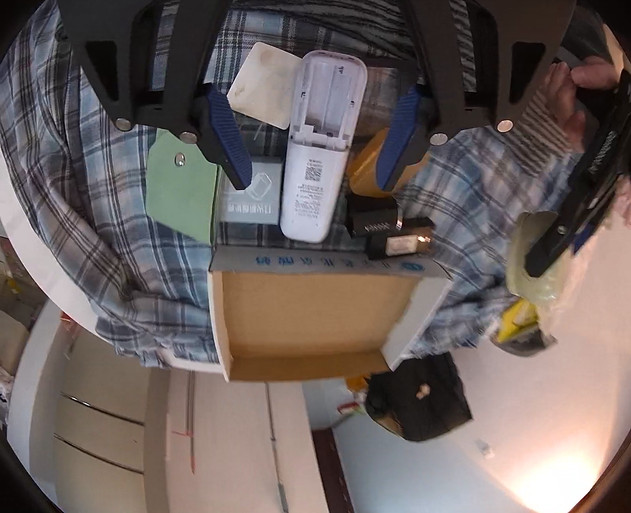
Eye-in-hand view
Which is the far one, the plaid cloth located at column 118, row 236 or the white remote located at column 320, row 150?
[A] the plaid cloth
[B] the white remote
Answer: [A] the plaid cloth
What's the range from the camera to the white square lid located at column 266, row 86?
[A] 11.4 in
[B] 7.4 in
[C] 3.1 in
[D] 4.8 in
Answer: [D] 4.8 in
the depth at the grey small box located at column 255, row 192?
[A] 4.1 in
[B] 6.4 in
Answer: [B] 6.4 in
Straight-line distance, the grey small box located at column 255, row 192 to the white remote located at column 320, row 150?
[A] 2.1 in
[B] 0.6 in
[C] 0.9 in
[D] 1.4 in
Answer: [A] 2.1 in
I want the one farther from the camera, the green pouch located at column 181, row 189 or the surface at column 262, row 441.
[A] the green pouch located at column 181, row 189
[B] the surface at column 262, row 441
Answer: [B] the surface at column 262, row 441
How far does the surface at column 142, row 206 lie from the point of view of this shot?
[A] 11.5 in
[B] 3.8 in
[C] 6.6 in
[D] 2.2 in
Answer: [C] 6.6 in
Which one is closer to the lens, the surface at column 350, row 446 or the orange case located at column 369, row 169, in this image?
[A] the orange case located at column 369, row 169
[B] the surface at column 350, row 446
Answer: [A] the orange case located at column 369, row 169
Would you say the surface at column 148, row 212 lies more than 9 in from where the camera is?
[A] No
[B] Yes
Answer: [A] No
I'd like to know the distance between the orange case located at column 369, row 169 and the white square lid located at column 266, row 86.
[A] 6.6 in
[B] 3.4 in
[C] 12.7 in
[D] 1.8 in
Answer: [B] 3.4 in
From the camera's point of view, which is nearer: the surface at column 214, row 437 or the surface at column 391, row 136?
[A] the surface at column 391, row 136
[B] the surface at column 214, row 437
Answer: [A] the surface at column 391, row 136
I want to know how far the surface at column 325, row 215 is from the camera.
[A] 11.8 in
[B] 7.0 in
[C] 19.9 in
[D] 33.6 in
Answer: [B] 7.0 in
